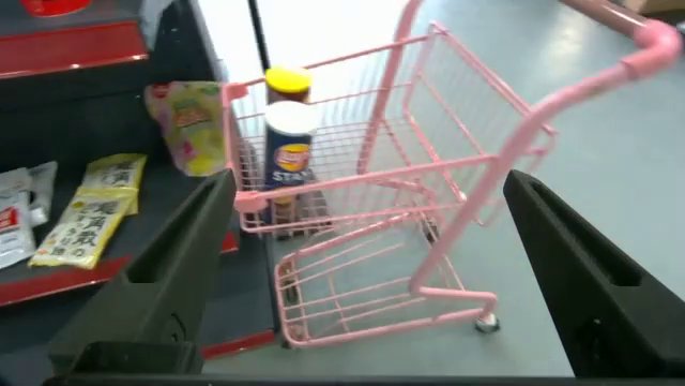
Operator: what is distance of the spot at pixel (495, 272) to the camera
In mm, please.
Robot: approximately 1238 millimetres
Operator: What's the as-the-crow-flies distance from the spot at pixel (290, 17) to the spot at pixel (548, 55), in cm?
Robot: approximately 182.7 centimetres
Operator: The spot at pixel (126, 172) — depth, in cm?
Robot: approximately 79.7 centimetres
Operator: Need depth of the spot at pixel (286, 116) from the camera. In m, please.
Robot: approximately 0.454 metres
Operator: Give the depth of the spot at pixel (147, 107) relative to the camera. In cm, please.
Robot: approximately 78.4 centimetres
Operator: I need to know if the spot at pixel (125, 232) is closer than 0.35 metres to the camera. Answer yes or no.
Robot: no
